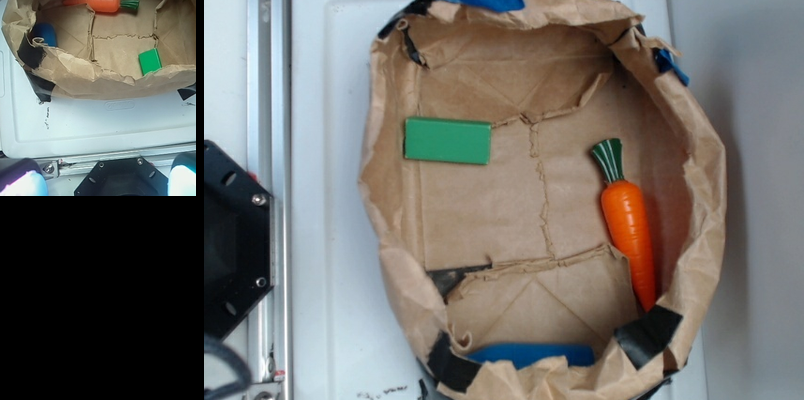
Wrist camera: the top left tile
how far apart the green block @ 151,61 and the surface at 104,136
~138 mm
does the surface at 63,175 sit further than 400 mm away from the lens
No
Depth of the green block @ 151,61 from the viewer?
~263 mm
